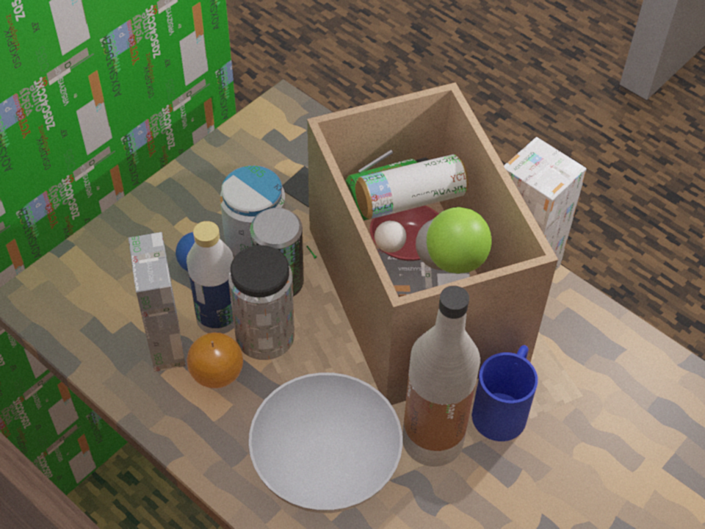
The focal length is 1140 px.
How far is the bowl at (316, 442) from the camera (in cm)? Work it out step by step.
Actual size ≈ 17.9 cm
Endpoints: (249, 442), (402, 442)
Size in the image = 402 − 249 = 153 px
Depth = focal length × actual size / size in the image = 1140 × 17.9 / 153 = 133.4 cm
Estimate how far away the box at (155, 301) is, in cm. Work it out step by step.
Actual size ≈ 4.1 cm
Endpoints: (139, 305), (173, 298)
Size in the image = √((173 − 139)² + (305 − 298)²) = 35 px
Depth = focal length × actual size / size in the image = 1140 × 4.1 / 35 = 133.5 cm
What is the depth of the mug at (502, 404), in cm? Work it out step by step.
Actual size ≈ 11.1 cm
Endpoints: (495, 440), (513, 353)
Size in the image = √((513 − 495)² + (440 − 353)²) = 89 px
Depth = focal length × actual size / size in the image = 1140 × 11.1 / 89 = 142.2 cm
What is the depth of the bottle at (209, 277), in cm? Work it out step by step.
Actual size ≈ 4.7 cm
Endpoints: (190, 277), (228, 277)
Size in the image = 228 − 190 = 38 px
Depth = focal length × actual size / size in the image = 1140 × 4.7 / 38 = 141.0 cm
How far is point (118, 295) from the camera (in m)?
1.526
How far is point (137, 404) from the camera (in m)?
1.427
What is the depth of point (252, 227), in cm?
144.5
